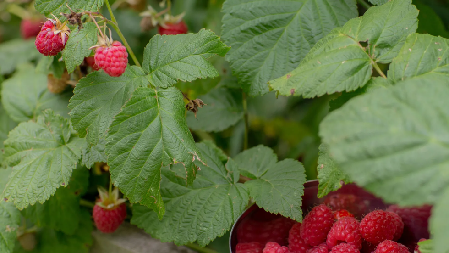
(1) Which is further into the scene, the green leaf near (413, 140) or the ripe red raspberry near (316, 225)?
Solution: The ripe red raspberry is the farther one.
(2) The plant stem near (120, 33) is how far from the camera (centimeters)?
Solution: The camera is 35.8 cm from the plant stem near (120, 33).
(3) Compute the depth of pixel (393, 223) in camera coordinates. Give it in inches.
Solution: Maybe 14.5 in.
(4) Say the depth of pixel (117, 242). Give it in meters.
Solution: Close to 0.463 m.
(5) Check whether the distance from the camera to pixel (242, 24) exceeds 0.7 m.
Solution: No
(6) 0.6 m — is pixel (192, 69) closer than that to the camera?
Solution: Yes
